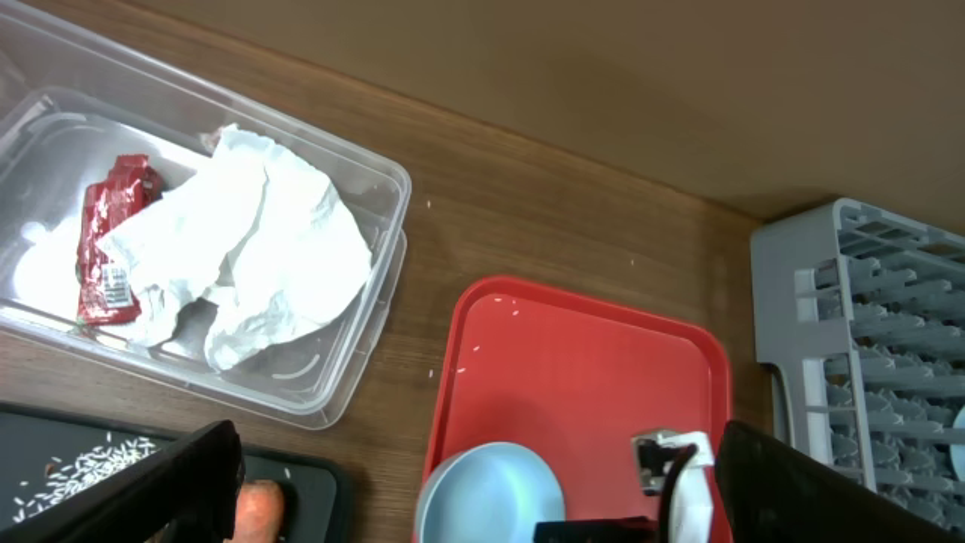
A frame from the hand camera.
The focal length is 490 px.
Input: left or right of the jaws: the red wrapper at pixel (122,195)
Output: left
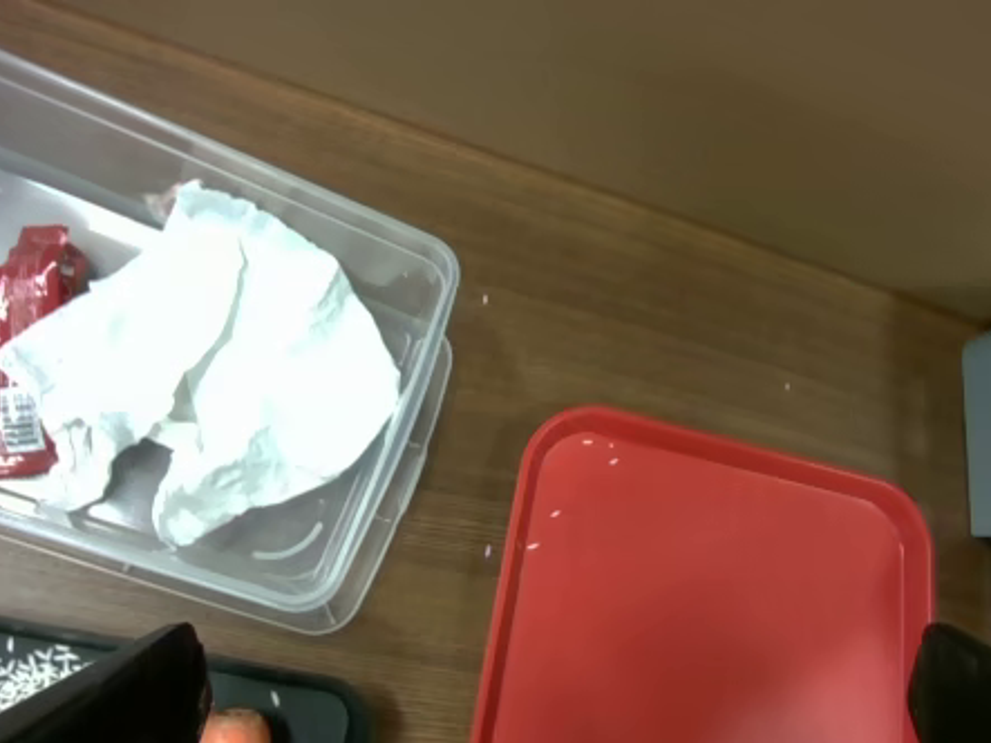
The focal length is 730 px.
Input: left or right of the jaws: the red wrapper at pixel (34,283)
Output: left
